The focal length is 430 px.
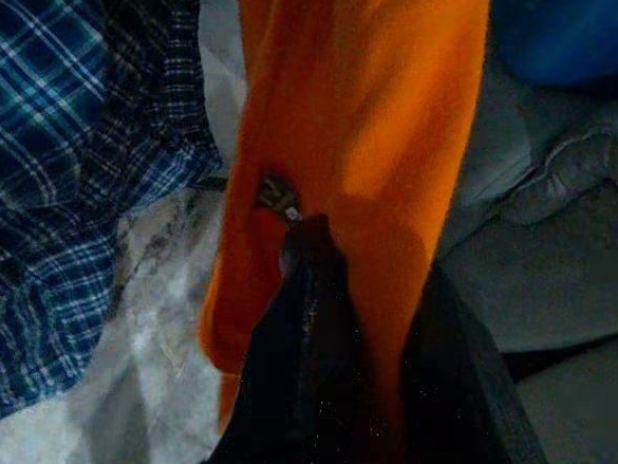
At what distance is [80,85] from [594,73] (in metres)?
0.48

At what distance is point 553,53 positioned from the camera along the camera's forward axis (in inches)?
16.83

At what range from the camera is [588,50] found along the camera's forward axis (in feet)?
1.35

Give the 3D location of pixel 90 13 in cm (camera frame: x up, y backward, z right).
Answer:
(7.3, -14.4, -7.3)

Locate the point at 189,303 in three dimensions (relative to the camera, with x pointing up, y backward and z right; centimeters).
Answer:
(-12.1, -72.8, -20.1)

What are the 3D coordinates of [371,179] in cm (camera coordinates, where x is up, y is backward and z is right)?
(0.8, -6.4, 0.9)

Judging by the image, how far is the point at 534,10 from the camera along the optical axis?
17.24 inches

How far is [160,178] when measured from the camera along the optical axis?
305mm

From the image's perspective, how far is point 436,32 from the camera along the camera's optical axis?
61mm

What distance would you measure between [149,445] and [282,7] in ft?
2.26

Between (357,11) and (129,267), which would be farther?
(129,267)

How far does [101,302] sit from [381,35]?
28.6cm

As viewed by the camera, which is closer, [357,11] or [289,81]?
[357,11]

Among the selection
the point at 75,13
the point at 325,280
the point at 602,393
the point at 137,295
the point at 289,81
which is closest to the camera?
the point at 325,280

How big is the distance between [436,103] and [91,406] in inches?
28.65

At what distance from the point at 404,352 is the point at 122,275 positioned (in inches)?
29.34

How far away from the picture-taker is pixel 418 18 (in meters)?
0.06

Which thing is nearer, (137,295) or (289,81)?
(289,81)

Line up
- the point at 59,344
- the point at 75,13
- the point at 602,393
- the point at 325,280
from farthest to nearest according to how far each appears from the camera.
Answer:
the point at 602,393, the point at 59,344, the point at 75,13, the point at 325,280

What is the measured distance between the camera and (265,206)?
0.13m

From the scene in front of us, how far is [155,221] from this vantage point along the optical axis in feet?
2.56

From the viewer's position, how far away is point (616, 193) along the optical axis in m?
0.40

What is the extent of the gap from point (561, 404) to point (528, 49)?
0.39 meters
